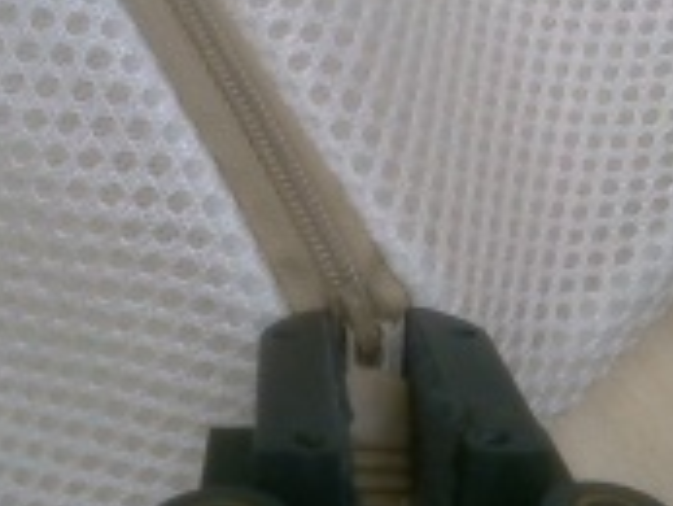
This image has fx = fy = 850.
1. I need to know which is nearer the camera, the spot at [36, 430] or the spot at [278, 391].
the spot at [278, 391]
2. Can you estimate how far the spot at [460, 173] is from the spot at [562, 289]? A rough figure will do.
0.02 m
3. Where along the depth axis is the spot at [394, 95], counting from the camera? A rough figure will do.
0.12 m
4. Can you tell if the spot at [562, 289] is more than 0.06 m away from the camera? (yes/no)
yes
